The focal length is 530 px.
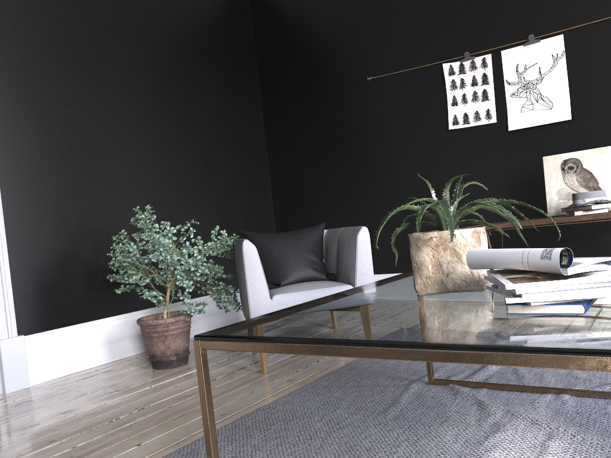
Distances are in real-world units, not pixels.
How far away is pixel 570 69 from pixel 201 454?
372 cm

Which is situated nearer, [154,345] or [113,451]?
[113,451]

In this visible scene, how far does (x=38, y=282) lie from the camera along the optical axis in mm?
3589

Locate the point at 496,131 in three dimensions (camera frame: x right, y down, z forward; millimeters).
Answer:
(1551, -880, 4305)

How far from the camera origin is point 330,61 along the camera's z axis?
5.15 m

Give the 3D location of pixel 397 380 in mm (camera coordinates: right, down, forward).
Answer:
(461, 711, 2663)

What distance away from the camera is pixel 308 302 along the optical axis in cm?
177

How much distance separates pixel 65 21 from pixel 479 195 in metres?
3.50

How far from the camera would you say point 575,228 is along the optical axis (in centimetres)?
402

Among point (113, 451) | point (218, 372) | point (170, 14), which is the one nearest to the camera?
point (113, 451)

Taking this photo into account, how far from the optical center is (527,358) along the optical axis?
897 millimetres

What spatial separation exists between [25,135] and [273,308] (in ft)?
6.90

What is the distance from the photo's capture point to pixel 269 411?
2409 mm

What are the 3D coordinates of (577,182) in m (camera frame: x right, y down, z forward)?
(1.91, -0.40, 3.72)

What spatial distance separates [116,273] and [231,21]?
9.54 feet

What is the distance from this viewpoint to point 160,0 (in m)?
4.66

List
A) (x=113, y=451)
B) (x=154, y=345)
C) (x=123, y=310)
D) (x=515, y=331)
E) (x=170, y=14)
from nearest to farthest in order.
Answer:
(x=515, y=331) < (x=113, y=451) < (x=154, y=345) < (x=123, y=310) < (x=170, y=14)

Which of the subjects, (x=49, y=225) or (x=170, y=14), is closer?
(x=49, y=225)

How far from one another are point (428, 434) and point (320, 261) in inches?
66.9

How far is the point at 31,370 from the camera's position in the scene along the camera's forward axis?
136 inches

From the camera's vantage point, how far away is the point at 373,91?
4917 millimetres

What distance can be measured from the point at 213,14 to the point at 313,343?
482 cm

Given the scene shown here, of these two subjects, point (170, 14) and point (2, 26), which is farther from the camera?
point (170, 14)
